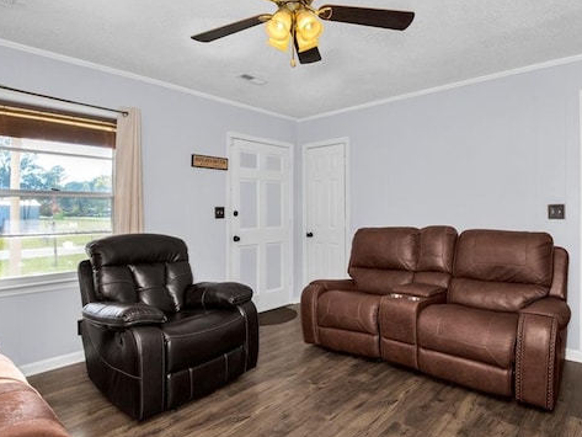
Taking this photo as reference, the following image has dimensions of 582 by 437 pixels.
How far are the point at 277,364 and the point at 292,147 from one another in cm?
292

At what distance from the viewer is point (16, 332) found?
302 centimetres

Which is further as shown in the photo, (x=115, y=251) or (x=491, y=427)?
(x=115, y=251)

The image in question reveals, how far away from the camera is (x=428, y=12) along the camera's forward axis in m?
2.39

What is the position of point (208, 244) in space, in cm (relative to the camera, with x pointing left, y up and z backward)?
(87, -27, -419)

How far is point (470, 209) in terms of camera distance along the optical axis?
3.65m

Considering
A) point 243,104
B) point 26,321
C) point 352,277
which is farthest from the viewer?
point 243,104

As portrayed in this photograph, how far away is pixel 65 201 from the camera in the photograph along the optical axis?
3.31 metres

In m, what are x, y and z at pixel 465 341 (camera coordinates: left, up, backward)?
(-1.15, -0.81, -2.52)

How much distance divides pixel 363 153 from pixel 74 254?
3.10m

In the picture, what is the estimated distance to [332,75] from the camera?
3.56 meters

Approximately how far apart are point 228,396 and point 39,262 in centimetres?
187

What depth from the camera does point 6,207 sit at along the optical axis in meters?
3.01

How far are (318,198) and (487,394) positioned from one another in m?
3.01

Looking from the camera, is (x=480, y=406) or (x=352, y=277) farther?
(x=352, y=277)

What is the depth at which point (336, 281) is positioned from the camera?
3.64 m

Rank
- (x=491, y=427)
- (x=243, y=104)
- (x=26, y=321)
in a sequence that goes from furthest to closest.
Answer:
(x=243, y=104)
(x=26, y=321)
(x=491, y=427)

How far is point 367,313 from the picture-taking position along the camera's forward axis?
307 centimetres

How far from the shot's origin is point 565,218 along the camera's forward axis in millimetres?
3110

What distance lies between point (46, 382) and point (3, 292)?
28.6 inches

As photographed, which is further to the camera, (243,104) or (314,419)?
(243,104)

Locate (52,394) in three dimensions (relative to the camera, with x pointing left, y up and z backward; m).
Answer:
(1.60, -1.18, -2.72)

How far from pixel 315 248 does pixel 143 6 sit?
3.39 m
